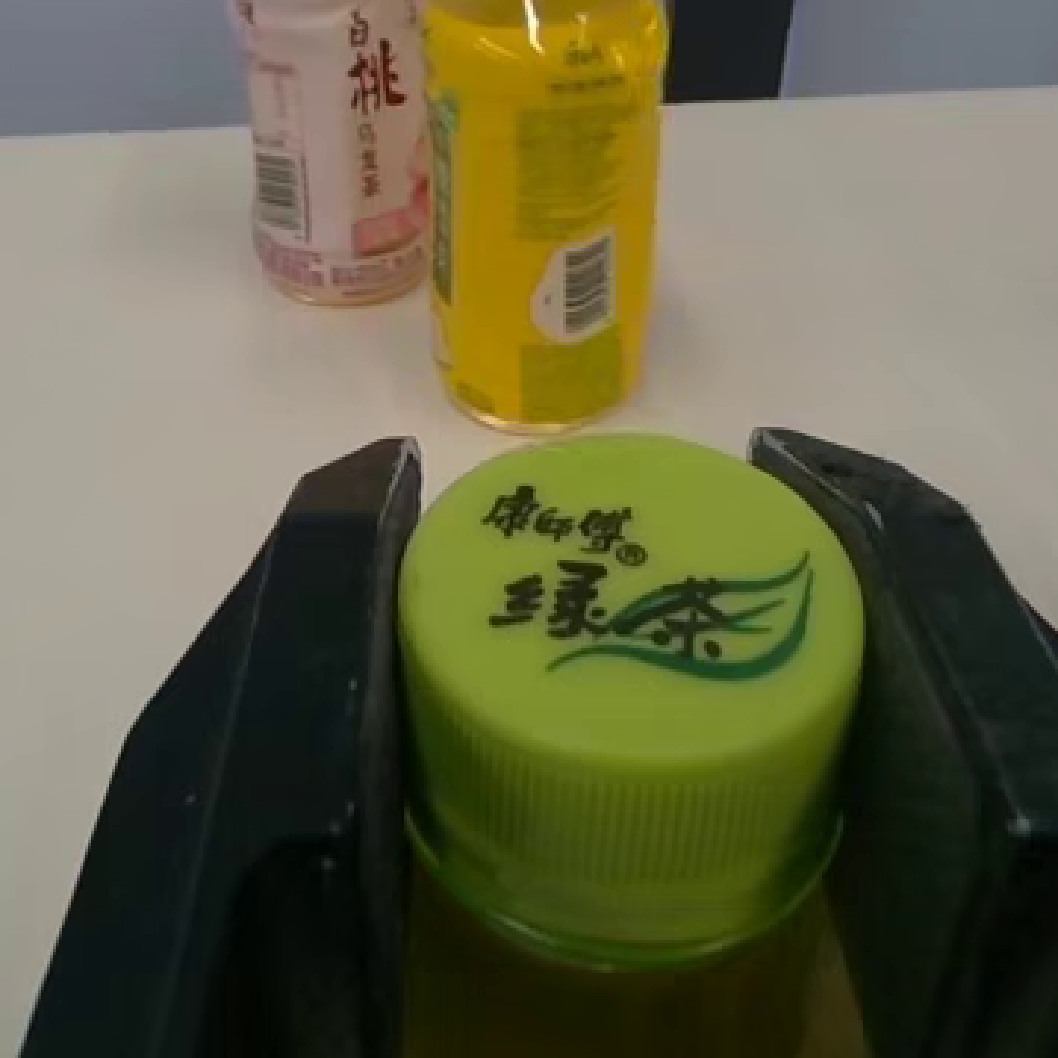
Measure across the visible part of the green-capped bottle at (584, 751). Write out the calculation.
Physical size ≈ 2.5 cm
Edges: (414, 751), (838, 751)
Size in pixels = 838 − 414 = 424 px
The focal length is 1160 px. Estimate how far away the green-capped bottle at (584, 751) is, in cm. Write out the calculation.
Distance = focal length × physical size / size in pixels = 1160 × 2.5 / 424 = 6.8 cm
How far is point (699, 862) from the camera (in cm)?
6.6
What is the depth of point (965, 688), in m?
0.063
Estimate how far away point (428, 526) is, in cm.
8.0
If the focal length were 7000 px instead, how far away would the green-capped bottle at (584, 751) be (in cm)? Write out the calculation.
Distance = focal length × physical size / size in pixels = 7000 × 2.5 / 424 = 41.3 cm
